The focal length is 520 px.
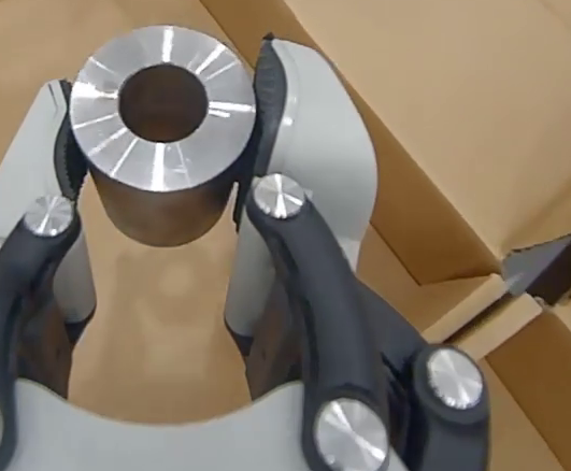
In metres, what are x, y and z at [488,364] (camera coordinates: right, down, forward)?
(0.088, 0.056, 0.272)

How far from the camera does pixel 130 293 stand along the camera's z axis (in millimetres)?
256

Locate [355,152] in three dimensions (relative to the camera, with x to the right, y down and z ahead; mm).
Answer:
(13, -16, 103)

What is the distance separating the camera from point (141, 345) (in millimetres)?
253

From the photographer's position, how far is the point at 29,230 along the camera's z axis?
0.268 feet

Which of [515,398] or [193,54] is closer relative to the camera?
[193,54]

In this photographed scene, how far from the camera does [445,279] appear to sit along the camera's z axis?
24.6 centimetres

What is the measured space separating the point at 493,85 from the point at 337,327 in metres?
0.21

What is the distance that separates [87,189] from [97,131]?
174mm

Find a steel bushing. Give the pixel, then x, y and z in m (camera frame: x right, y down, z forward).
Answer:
(159,194), at (-0.025, -0.007, 0.101)

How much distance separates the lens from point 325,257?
0.09 m

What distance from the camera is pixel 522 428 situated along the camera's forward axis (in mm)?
269

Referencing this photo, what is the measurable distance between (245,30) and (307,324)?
0.727 ft

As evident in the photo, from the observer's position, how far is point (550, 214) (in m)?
0.23

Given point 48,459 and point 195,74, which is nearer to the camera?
point 48,459

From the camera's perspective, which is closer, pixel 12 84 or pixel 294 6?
pixel 294 6

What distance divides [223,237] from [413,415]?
0.628 feet

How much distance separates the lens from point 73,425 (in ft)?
0.21
